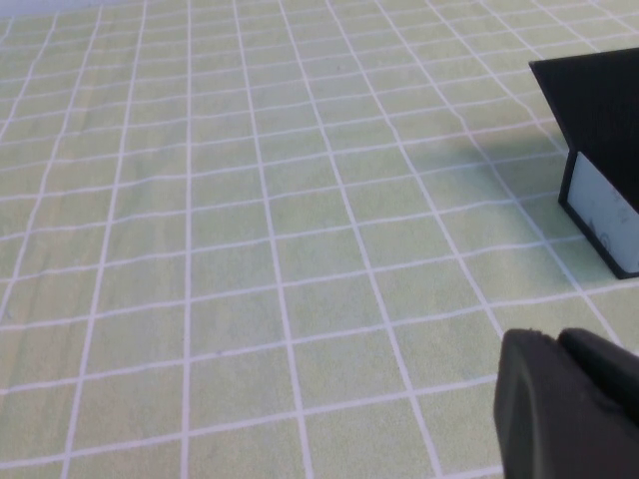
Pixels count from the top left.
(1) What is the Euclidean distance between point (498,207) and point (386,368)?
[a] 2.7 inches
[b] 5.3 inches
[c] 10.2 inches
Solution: b
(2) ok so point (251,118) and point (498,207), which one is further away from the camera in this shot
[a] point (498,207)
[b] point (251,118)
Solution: b
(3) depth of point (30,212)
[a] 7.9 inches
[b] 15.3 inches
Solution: b
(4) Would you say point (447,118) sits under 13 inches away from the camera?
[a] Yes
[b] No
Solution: b
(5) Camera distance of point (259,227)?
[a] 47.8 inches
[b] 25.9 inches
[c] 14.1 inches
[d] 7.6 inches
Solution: c
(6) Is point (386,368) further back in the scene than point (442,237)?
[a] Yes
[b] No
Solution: b
